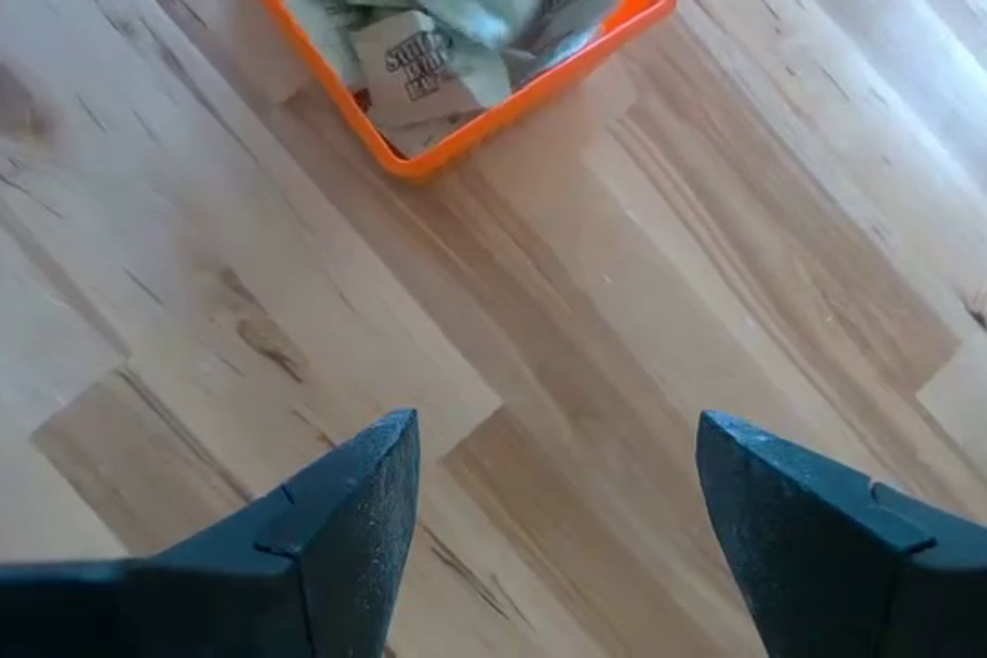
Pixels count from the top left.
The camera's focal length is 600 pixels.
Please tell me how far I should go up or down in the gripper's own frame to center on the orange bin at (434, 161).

It's 4.1 centimeters up in the gripper's frame.

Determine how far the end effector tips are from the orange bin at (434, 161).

The orange bin is 10.0 centimeters away.

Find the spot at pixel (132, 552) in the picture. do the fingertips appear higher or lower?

The fingertips are higher in the picture.

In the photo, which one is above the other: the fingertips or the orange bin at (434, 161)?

The orange bin at (434, 161) appears above the fingertips in the photo.

